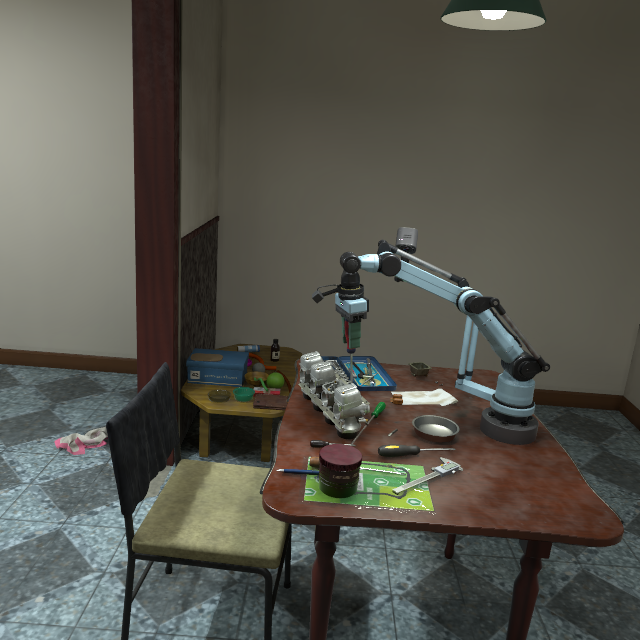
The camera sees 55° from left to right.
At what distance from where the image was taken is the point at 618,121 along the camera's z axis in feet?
10.993

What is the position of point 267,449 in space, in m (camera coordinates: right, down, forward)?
(-0.249, 0.615, 2.888)

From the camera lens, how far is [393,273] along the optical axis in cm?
153.8

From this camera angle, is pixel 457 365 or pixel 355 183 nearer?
pixel 355 183

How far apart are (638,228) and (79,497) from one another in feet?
10.695

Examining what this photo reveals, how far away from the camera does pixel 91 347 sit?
3.803 meters

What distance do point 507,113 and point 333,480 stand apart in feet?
8.832

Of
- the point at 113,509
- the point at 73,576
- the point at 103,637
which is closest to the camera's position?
the point at 103,637

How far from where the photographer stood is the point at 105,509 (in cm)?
246.1

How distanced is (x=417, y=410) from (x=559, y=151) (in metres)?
2.224

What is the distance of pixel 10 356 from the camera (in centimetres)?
381.9

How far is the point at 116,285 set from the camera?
368.6 centimetres

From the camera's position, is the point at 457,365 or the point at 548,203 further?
the point at 457,365

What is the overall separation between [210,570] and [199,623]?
9.73 inches

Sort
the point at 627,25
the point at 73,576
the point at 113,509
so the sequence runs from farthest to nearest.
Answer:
the point at 627,25
the point at 113,509
the point at 73,576

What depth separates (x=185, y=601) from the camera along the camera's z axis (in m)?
2.011

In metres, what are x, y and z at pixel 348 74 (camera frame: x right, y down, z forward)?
(0.156, -1.340, 3.318)

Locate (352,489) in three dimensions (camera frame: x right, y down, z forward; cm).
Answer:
(7.3, 38.2, 137.1)

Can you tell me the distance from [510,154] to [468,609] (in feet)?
7.897

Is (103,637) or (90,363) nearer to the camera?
(103,637)

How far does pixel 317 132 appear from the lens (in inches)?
134.15

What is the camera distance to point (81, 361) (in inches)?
150.24

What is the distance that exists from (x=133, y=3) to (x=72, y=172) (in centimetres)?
147.2
